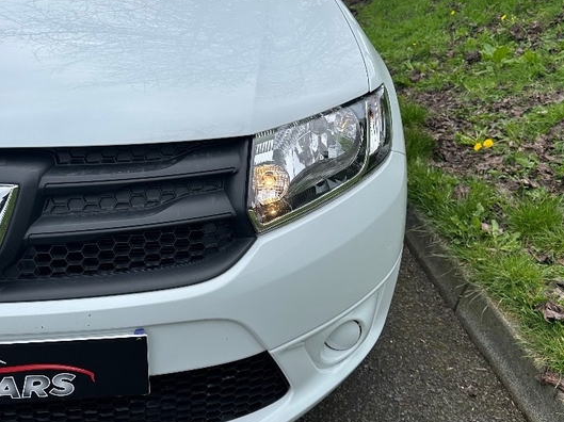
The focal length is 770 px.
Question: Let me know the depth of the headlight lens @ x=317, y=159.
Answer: The headlight lens @ x=317, y=159 sits about 156.9 cm away.

